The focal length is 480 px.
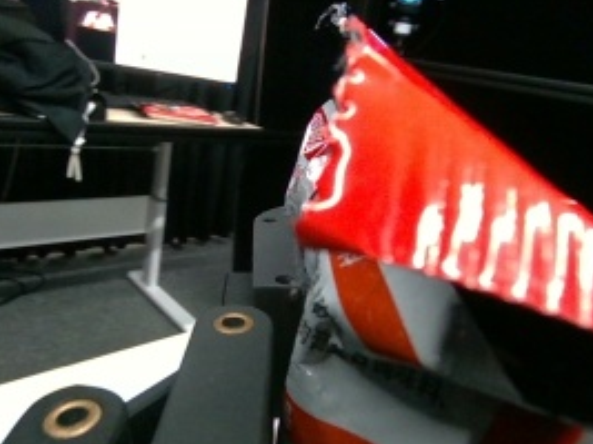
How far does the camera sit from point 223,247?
7.776ft

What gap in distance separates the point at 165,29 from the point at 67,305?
99.7cm

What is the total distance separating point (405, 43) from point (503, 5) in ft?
0.903

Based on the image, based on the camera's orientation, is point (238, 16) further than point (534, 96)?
Yes

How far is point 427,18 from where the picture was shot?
1373 millimetres

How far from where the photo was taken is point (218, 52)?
1.676m

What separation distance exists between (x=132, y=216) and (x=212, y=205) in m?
0.614

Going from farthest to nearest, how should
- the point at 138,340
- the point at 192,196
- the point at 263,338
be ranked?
the point at 192,196, the point at 138,340, the point at 263,338

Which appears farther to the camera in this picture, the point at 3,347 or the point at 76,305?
the point at 76,305

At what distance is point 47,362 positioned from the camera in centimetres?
136.3

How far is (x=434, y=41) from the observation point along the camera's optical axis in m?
1.366

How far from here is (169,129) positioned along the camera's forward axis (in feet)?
3.804

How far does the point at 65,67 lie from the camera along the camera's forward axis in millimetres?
1014

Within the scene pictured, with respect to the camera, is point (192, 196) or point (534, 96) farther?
point (192, 196)

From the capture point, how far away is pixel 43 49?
0.992 meters

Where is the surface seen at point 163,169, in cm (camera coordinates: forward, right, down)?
(170.2, -47.7, -18.7)

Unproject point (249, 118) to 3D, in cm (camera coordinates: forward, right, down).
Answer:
(154.7, -15.2, -33.3)

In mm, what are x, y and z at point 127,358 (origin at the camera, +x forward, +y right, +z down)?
(469, -167, 135)

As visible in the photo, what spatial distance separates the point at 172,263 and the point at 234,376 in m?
2.121

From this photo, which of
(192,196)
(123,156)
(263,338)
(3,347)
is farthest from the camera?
(192,196)

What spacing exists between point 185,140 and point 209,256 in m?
1.125

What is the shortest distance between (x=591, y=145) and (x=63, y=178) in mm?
1608

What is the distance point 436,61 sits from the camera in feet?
4.478
